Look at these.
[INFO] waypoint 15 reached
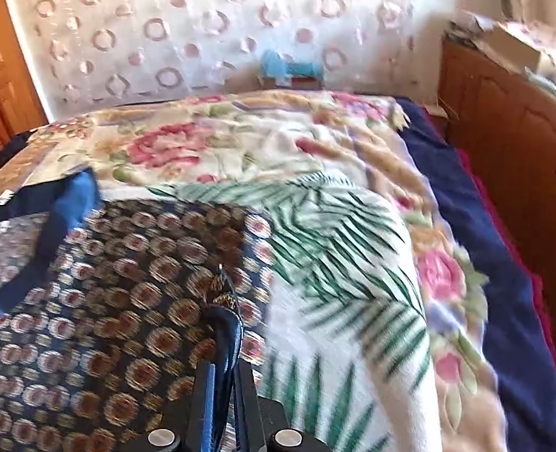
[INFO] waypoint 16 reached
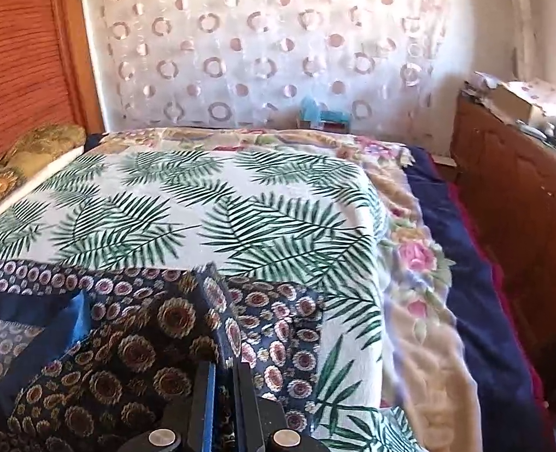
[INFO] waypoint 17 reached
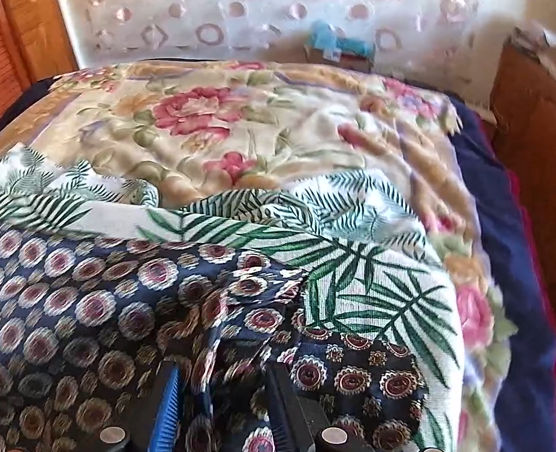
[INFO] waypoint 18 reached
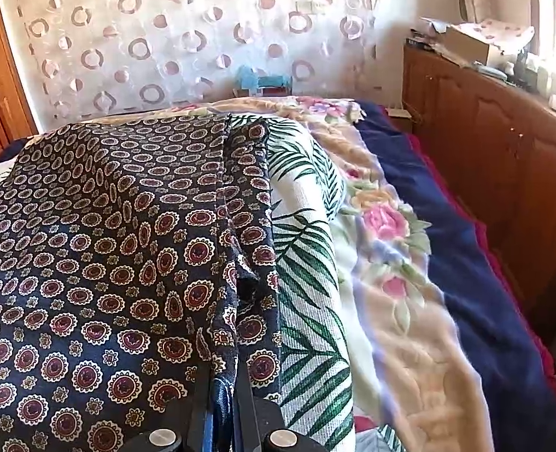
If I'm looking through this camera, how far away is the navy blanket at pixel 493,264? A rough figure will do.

The camera is 0.6 m from the navy blanket at pixel 493,264.

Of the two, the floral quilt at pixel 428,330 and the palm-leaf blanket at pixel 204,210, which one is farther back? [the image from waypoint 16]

Probably the floral quilt.

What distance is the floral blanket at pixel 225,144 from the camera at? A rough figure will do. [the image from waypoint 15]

Approximately 0.9 m.

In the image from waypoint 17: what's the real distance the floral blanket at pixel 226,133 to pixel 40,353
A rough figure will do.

approx 0.7 m

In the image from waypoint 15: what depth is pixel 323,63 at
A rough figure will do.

About 1.7 m from the camera.

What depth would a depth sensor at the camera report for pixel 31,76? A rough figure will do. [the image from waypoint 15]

About 1.7 m.

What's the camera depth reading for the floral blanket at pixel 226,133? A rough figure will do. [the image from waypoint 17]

The camera is 0.7 m from the floral blanket at pixel 226,133.

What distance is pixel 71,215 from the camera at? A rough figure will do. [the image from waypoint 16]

Maybe 0.4 m.

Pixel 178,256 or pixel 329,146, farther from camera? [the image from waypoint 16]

Pixel 329,146.

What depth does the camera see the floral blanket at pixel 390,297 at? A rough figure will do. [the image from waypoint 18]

Close to 0.5 m.

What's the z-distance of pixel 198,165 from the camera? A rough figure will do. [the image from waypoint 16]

It's about 0.5 m away.

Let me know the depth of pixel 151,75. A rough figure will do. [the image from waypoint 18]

Approximately 1.8 m.

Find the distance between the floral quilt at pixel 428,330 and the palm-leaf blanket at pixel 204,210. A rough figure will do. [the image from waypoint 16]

Roughly 0.5 m in a straight line.

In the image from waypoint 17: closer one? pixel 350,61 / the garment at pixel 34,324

Pretty sure it's the garment at pixel 34,324.

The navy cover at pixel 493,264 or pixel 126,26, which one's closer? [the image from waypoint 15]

The closer one is the navy cover at pixel 493,264.

